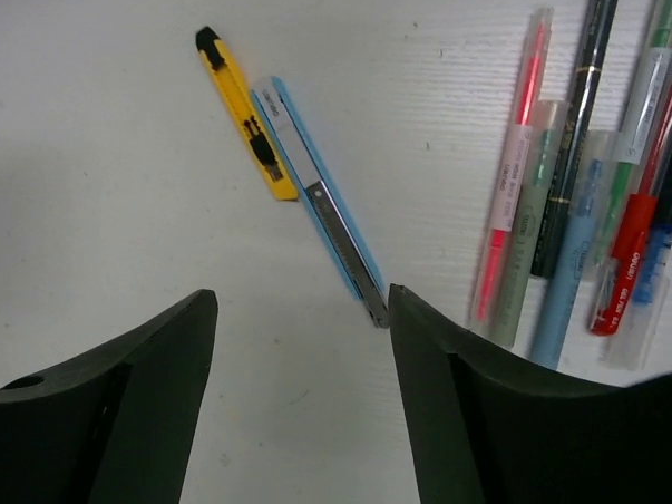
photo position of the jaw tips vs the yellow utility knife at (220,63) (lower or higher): lower
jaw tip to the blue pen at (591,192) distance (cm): 14.0
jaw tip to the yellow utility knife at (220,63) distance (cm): 14.7
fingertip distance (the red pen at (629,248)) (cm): 14.7
